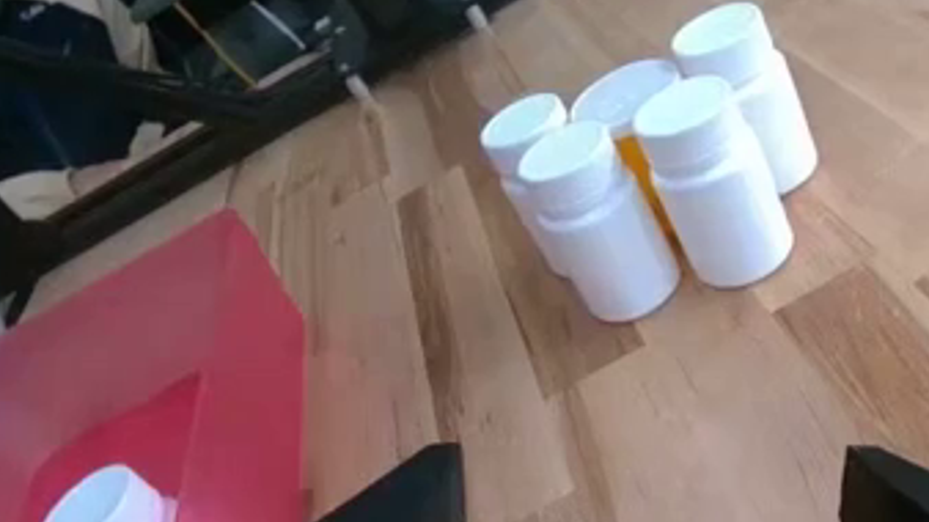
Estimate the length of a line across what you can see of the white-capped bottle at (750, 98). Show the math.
Physical span: about 7.7 cm
Edge pixels: (707, 12), (795, 189)
Span in the image = sqrt((795 - 707)^2 + (189 - 12)^2) = 198 px
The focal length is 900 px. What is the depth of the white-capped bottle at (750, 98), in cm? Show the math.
Distance from the camera = focal length * physical span / span in the image = 900 * 7.7 / 198 = 35.0 cm
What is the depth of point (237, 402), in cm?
34.0
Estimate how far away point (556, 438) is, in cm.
32.1
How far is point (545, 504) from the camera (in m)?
0.300
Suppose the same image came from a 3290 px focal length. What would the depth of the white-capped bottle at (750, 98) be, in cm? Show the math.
Distance from the camera = focal length * physical span / span in the image = 3290 * 7.7 / 198 = 127.9 cm
